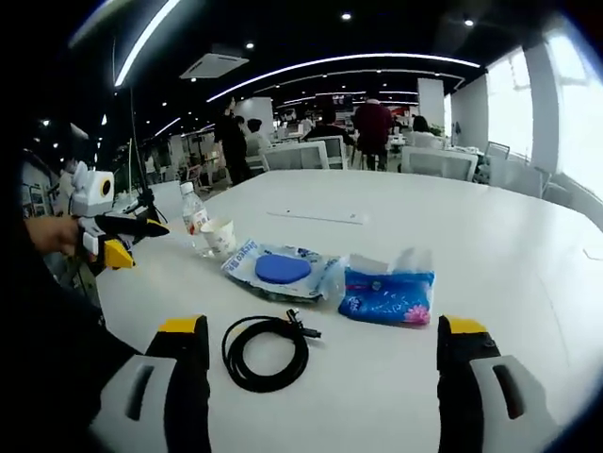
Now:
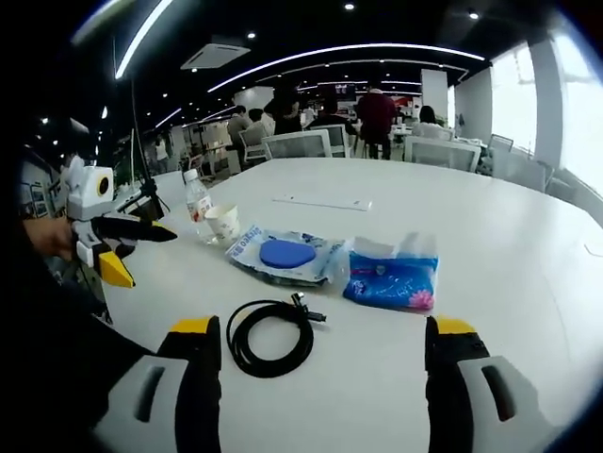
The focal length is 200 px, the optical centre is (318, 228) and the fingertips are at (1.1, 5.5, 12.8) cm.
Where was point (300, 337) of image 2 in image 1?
[295, 353]
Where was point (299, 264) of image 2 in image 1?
[294, 280]
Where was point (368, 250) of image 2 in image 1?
[364, 266]
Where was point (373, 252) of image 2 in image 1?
[369, 268]
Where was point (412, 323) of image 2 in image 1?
[407, 337]
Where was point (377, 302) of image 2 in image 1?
[372, 318]
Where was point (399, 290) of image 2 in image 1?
[394, 305]
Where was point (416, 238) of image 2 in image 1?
[413, 253]
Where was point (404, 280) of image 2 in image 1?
[400, 296]
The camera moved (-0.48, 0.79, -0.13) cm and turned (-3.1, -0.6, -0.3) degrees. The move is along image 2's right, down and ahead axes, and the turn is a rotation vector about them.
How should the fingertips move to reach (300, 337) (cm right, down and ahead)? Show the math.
In image 1: (295, 353)
Lens distortion: too large to triangulate
Depth by eye: about 22.4 cm
Right of the camera: about -2.4 cm
Down from the camera: about 13.7 cm
From the fingertips = (right, down, depth) - fingertips = (-2.4, 13.7, 22.4) - (1.1, 5.5, 12.8) = (-3.5, 8.2, 9.6) cm
Would closing now pinch that exact spot? no
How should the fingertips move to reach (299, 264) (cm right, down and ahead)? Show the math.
In image 1: (294, 280)
Lens distortion: small
Corrected for the turn = (294, 280) rotated by (3.1, 0.6, 0.3) degrees = (296, 268)
Disparity in y = 268 - 264 = 4 px, too small to triangulate
Depth by eye: about 34.0 cm
Right of the camera: about -3.4 cm
Down from the camera: about 6.2 cm
From the fingertips = (right, down, depth) - fingertips = (-3.4, 6.2, 34.0) - (1.1, 5.5, 12.8) = (-4.5, 0.7, 21.2) cm
Would closing now pinch that exact spot? no
